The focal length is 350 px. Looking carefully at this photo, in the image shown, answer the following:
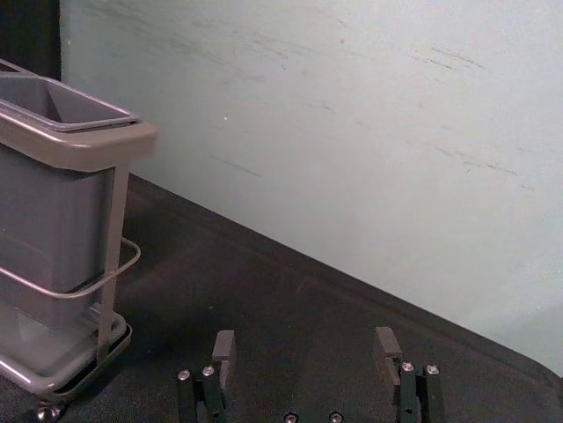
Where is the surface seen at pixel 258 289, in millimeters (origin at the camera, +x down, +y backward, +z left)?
(78, -350, 23)

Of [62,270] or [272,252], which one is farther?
[272,252]

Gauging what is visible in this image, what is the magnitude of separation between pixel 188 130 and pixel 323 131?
0.298 meters

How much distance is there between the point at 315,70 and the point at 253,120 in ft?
0.509

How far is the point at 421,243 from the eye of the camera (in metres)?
0.684

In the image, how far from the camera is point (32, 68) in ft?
2.480

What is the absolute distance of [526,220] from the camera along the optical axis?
0.608 m

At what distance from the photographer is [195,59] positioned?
0.697 meters

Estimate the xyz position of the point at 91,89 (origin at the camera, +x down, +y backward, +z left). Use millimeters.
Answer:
(-285, -797, 441)

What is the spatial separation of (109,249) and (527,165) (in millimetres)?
652

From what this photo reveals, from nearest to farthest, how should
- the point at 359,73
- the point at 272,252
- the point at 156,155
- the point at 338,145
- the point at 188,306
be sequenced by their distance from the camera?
the point at 188,306 < the point at 272,252 < the point at 359,73 < the point at 338,145 < the point at 156,155

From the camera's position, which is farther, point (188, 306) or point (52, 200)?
point (188, 306)

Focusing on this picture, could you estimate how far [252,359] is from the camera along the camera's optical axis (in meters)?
0.279

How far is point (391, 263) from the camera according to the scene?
0.719 metres

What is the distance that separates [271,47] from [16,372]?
0.616 metres

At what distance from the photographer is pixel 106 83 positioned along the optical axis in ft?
2.558

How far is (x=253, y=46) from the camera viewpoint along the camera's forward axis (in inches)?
25.75

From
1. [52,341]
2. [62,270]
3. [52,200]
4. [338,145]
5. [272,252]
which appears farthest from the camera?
[338,145]

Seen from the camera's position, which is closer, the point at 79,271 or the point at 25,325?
the point at 79,271

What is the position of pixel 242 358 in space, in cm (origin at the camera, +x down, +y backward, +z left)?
(11.7, -27.8, 3.1)

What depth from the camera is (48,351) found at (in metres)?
0.211

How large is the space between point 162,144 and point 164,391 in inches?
25.55

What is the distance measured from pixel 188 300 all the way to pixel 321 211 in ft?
1.503
